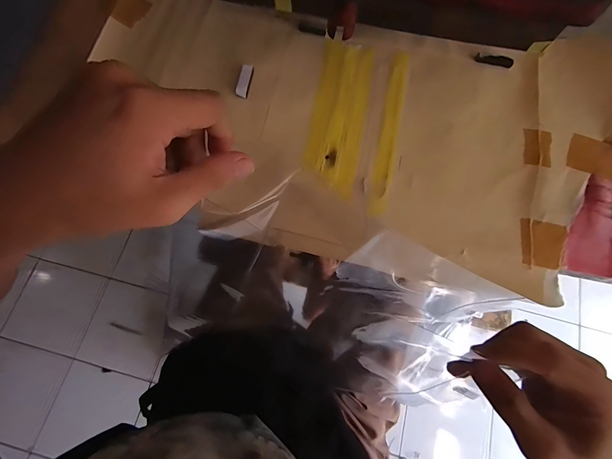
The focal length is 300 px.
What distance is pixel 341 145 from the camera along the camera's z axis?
341mm

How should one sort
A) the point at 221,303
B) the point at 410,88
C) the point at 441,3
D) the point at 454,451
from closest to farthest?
the point at 441,3 → the point at 410,88 → the point at 221,303 → the point at 454,451

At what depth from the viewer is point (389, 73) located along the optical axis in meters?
0.374

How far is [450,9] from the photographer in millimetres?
320

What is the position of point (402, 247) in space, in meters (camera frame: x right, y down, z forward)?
(0.100, 0.019, 0.312)

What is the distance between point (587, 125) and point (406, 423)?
1150mm

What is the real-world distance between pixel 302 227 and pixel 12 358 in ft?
5.133

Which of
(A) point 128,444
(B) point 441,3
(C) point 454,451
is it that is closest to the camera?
(A) point 128,444

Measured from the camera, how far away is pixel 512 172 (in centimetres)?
33.7

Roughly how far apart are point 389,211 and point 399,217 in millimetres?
13

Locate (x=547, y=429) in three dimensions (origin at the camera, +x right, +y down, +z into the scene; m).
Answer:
(0.148, 0.123, 0.185)

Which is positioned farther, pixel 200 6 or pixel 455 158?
pixel 200 6

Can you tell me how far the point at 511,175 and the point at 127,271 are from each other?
4.548 ft

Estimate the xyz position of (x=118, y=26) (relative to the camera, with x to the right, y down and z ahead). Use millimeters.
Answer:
(-240, -260, 385)

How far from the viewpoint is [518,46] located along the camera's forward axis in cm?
35.1

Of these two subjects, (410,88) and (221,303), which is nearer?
(410,88)

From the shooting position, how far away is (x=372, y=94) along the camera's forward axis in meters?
0.365

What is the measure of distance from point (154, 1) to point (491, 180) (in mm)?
482

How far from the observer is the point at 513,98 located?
36.7 cm

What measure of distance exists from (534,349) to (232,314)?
0.444 meters

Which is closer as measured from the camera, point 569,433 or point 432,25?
point 569,433

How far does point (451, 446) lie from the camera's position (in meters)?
1.082

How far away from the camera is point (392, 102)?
36.0cm
